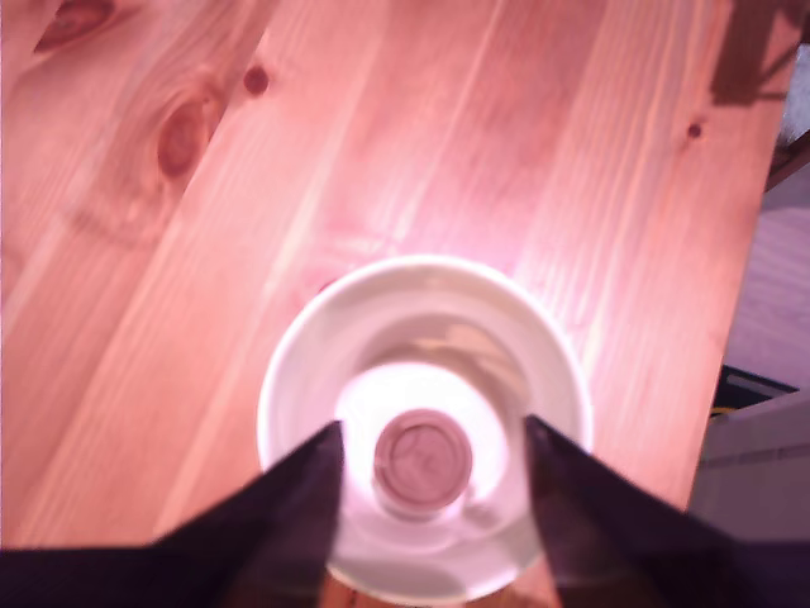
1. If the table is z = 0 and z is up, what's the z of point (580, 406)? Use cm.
7.6 centimetres
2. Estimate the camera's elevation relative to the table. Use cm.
22.0 centimetres
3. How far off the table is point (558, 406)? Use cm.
6.6 centimetres
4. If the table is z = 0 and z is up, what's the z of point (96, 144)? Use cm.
0.0 centimetres
